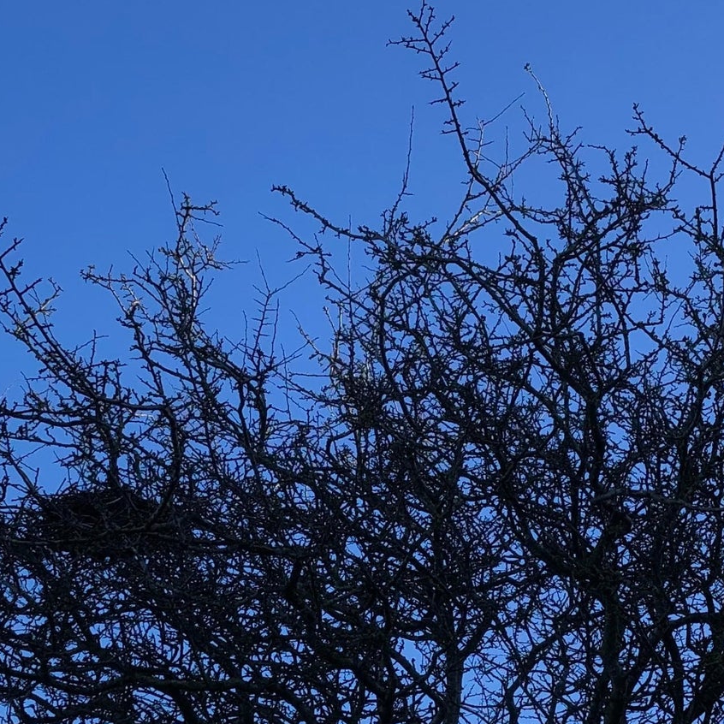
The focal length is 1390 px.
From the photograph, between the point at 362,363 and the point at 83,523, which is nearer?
the point at 83,523

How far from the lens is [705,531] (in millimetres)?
5420

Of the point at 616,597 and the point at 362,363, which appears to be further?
the point at 362,363

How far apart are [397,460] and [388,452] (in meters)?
0.06

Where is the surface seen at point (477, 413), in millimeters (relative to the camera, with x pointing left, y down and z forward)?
(-468, 211, 5595)

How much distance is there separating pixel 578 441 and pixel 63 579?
210 cm

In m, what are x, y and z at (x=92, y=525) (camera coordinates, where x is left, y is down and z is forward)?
(1.02, 0.63, 5.34)

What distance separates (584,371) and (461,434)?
0.55m

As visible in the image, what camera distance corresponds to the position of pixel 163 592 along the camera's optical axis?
5.30 meters

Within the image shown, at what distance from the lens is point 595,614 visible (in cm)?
579

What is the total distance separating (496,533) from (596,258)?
1.25m

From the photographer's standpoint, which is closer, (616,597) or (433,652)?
(616,597)

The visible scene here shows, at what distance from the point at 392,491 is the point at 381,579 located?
14.3 inches

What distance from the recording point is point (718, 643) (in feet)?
17.7

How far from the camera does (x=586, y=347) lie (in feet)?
18.2

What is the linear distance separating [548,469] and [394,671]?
115cm

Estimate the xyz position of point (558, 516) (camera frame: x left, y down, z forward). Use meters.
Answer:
(-0.76, 0.60, 5.34)

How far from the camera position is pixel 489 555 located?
19.0 feet

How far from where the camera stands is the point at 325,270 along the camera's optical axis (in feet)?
20.0

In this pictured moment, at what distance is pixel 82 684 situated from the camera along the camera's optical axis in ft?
18.4

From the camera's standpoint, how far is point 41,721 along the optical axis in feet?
18.9
